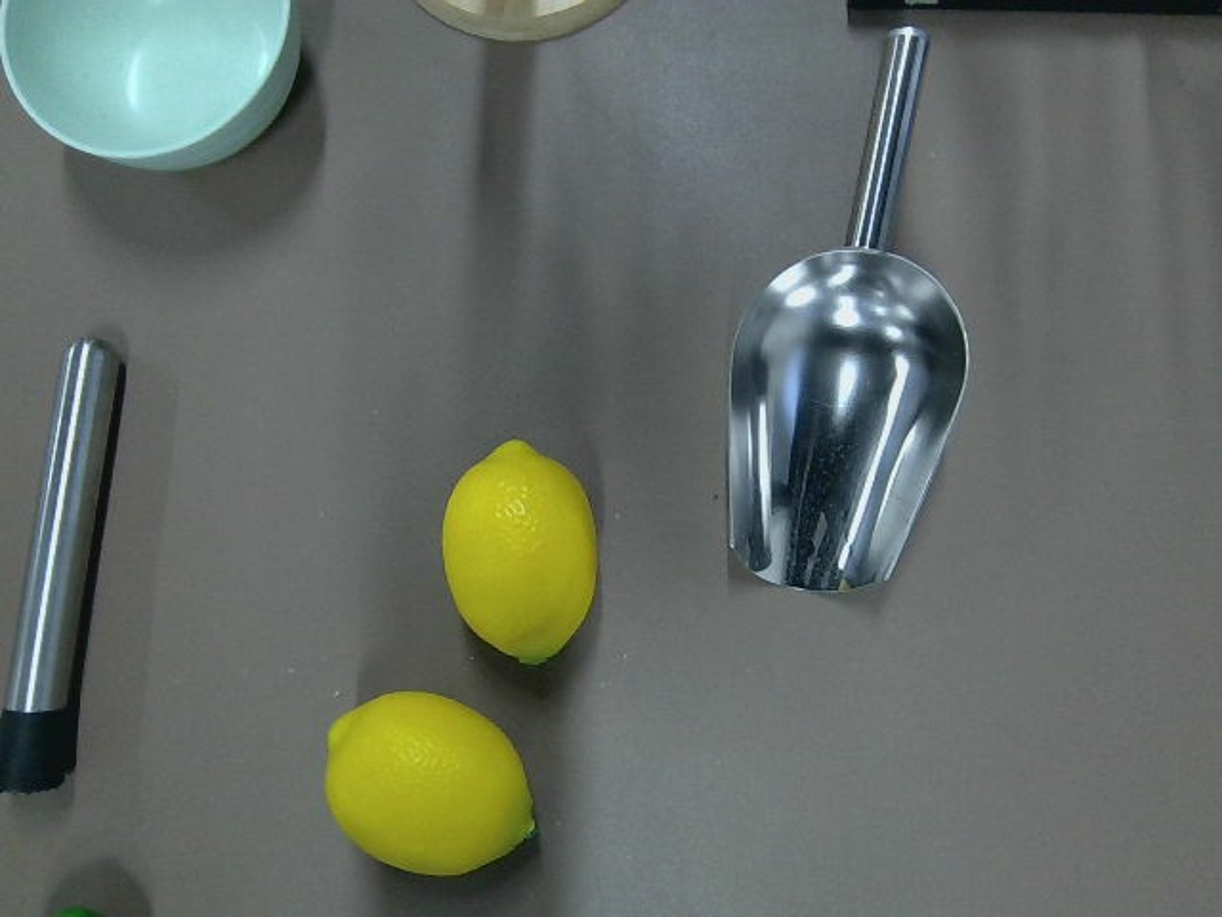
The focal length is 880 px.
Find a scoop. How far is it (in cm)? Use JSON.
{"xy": [850, 348], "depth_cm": 37.2}
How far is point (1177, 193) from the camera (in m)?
0.405
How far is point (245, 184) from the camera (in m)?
0.438
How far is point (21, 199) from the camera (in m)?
0.445
